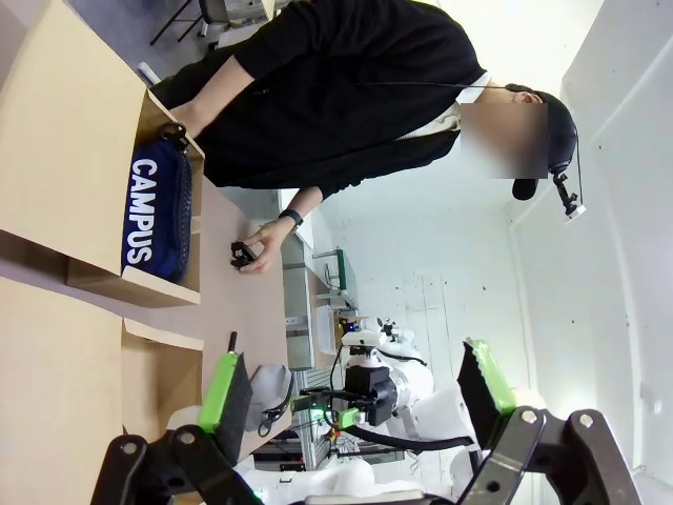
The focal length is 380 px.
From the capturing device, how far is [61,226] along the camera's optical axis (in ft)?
0.855

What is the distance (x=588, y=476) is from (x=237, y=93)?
0.719 metres

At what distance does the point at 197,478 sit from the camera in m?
0.078

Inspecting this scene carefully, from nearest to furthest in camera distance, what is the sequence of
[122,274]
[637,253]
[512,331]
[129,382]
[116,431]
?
[116,431]
[122,274]
[129,382]
[637,253]
[512,331]

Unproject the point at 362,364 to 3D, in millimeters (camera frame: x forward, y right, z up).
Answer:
(630, 44, -180)

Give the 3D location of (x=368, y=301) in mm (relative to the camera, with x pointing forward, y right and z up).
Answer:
(3541, 303, -404)

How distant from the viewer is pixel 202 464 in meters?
0.082

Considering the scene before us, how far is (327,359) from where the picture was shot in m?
2.209

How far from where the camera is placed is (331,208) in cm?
368.9

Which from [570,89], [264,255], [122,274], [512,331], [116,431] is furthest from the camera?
[512,331]

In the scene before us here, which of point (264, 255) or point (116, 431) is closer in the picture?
point (116, 431)

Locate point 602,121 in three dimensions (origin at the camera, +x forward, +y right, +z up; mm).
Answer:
(2048, 1823, 937)

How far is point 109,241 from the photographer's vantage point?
329 mm

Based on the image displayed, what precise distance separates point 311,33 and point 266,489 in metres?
1.094

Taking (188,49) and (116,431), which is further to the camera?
(188,49)

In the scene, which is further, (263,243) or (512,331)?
(512,331)

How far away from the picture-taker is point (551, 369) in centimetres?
283.9

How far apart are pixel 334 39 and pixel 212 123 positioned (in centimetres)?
30.3

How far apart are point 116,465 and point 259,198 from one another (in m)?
1.669

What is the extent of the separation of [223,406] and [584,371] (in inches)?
120.87

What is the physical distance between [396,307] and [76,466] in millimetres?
3362

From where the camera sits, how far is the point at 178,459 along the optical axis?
0.084 meters

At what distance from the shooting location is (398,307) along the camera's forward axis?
3.479m
